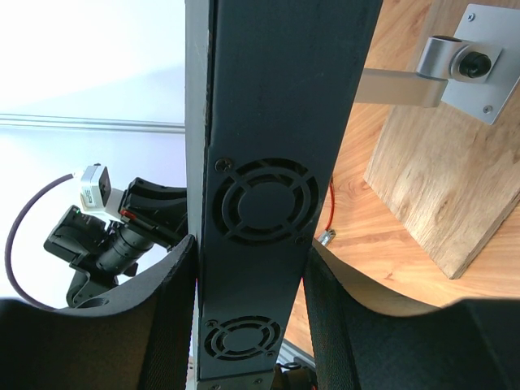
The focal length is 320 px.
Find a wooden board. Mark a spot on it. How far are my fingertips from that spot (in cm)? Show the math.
Where the fingertips would meet: at (254, 236), depth ≈ 14.9 cm
Wooden board: at (443, 170), depth ≈ 37.7 cm
Ahead = object depth − fingertip depth = 37.7 − 14.9 = 22.8 cm
Right of the fingertips ≈ 22.7 cm
Down from the fingertips ≈ -4.9 cm
Distance = √(ahead² + right² + down²) = √(22.8² + 22.7² + (-4.9)²) = 32.5 cm
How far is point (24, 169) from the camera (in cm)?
97.7
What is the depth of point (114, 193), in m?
0.419
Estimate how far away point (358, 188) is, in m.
0.575
